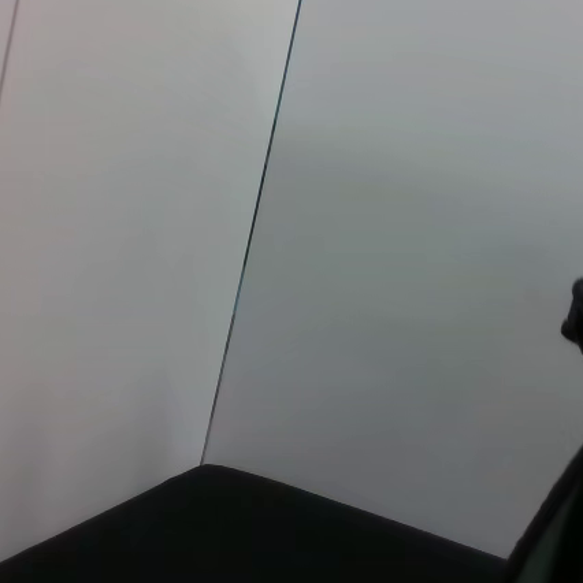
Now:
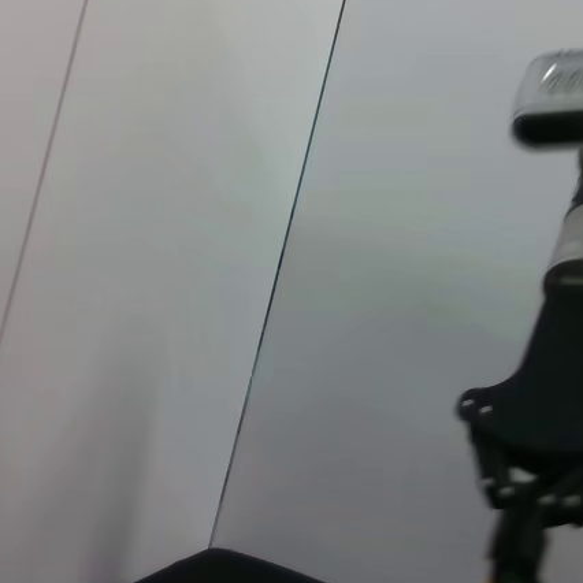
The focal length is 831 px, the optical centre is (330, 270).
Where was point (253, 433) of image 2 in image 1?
[240, 351]
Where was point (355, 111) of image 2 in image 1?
[337, 12]
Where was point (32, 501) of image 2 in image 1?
[13, 427]
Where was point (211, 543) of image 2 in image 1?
[203, 460]
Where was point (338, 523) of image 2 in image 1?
[328, 438]
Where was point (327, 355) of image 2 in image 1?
[314, 271]
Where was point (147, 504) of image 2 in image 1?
[134, 425]
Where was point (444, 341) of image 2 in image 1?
[433, 254]
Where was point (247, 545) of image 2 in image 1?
[237, 462]
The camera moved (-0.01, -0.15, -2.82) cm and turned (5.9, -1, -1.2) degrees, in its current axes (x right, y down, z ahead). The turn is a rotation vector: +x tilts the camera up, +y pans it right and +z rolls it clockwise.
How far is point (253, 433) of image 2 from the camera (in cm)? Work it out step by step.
Match in image 1: (240, 351)
Lens distortion: small
Without the rotation = (240, 351) rotated by (-5.9, 1, 1.2) degrees = (251, 437)
Disparity in y = 437 - 433 = 4 px, too small to triangulate
Depth: about 88.2 cm
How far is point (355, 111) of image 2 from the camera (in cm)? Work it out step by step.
Match in image 1: (337, 12)
Lens distortion: small
Without the rotation = (337, 12) rotated by (-5.9, 1, 1.2) degrees = (356, 103)
Disparity in y = 103 - 111 = -8 px, too small to triangulate
Depth: about 84.9 cm
